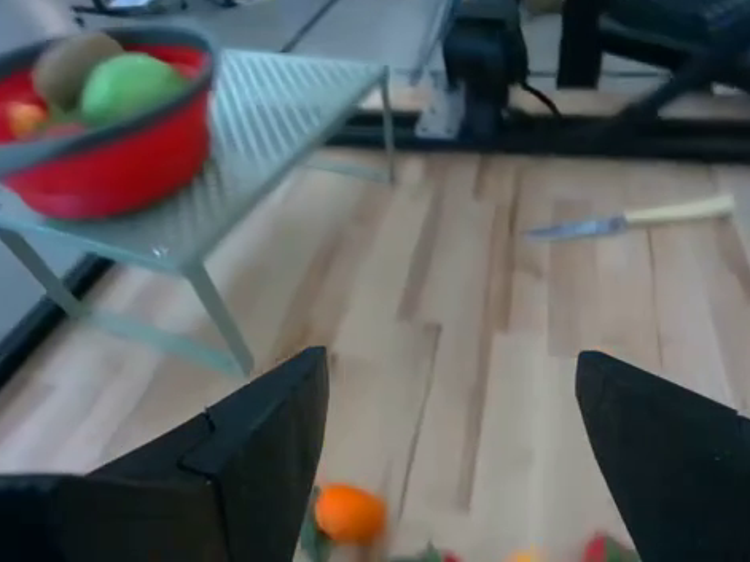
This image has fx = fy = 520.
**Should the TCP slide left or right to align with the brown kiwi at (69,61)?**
Left.

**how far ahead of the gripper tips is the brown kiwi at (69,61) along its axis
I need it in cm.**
31.4 centimetres.

